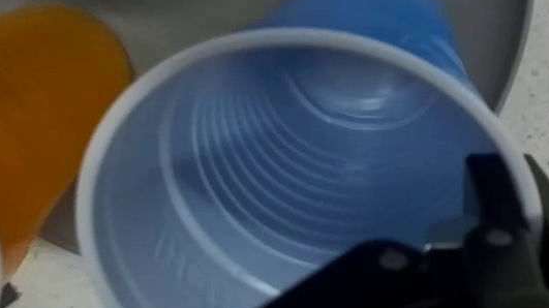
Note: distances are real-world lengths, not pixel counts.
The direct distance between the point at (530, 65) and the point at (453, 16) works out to 37mm.
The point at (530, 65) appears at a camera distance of 278mm.
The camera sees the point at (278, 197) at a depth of 212mm.
